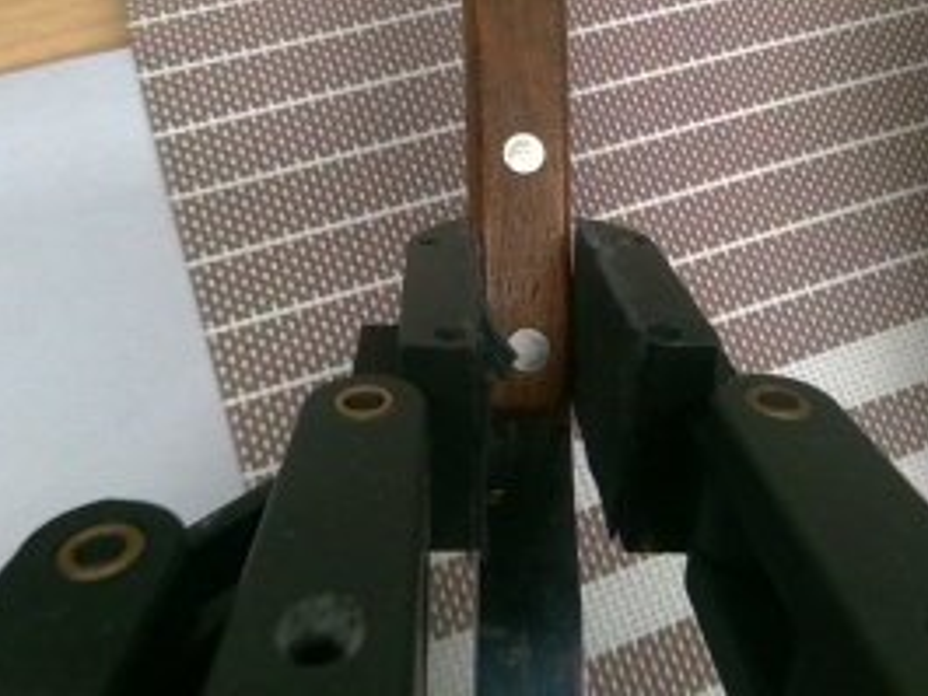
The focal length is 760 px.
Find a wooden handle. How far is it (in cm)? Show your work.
Pixel: (527, 281)
Endpoints: (466, 139), (564, 136)
Apparent size = sqrt((564 - 466)^2 + (139 - 136)^2) = 98 px
Real size: about 1.3 cm
Depth = focal length * real size / apparent size = 760 * 1.3 / 98 = 10.1 cm
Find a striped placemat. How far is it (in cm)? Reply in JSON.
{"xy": [789, 145], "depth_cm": 15.5}
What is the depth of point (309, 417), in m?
0.069
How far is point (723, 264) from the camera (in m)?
0.147
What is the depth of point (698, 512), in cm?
7.6
